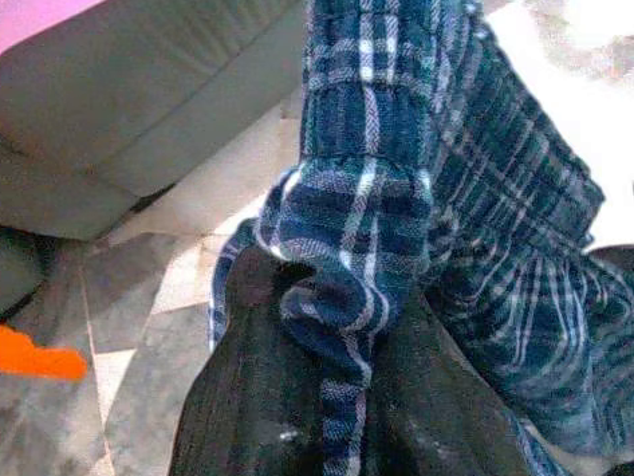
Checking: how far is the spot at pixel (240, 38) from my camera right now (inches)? Approximately 29.1 in.
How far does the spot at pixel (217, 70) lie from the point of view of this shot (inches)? The spot at pixel (217, 70) sits about 30.1 in away.
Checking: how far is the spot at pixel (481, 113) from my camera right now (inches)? That's 4.7 in.
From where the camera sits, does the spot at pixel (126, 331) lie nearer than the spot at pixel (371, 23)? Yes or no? No.
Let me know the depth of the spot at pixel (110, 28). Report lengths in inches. 24.9 in from the camera.
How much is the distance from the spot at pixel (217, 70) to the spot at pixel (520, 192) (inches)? Roughly 27.1 in.
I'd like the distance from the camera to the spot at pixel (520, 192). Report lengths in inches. The depth is 5.6 in.
